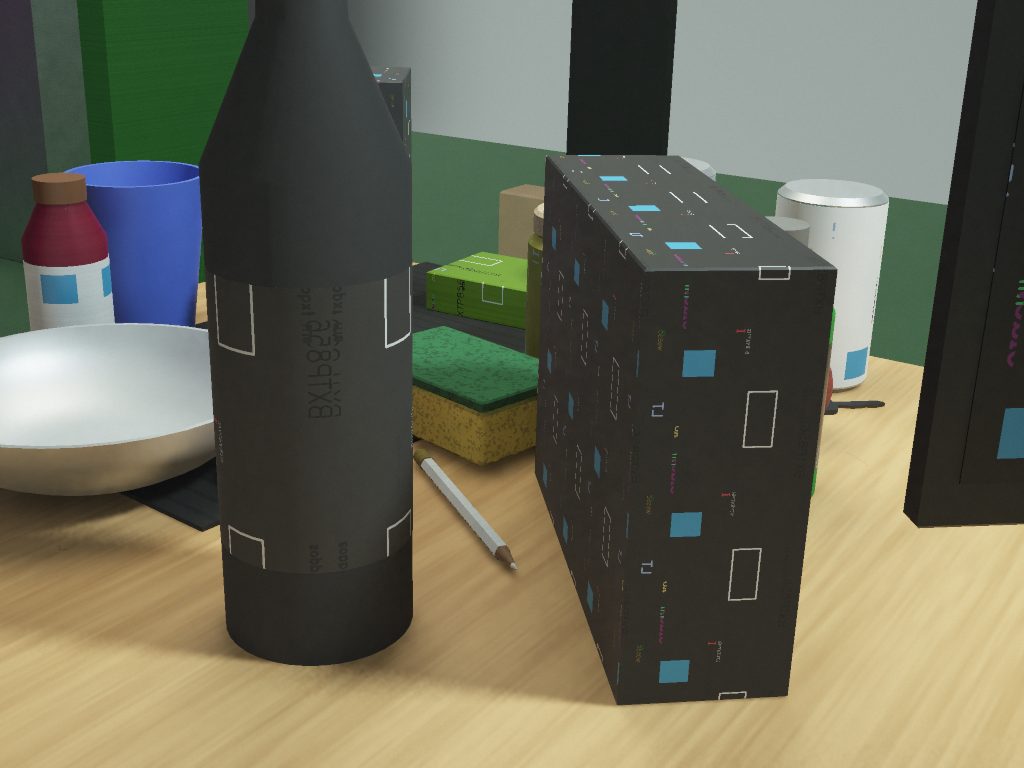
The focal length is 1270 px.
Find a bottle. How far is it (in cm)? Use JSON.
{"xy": [65, 256], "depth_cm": 74.0}
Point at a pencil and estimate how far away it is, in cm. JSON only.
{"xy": [464, 508], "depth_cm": 60.3}
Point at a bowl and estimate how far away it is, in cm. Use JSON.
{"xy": [103, 406], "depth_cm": 70.4}
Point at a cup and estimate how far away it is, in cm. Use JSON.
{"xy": [149, 237], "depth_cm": 80.1}
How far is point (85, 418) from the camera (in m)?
0.70
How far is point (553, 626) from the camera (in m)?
0.52
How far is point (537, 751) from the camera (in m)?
0.44
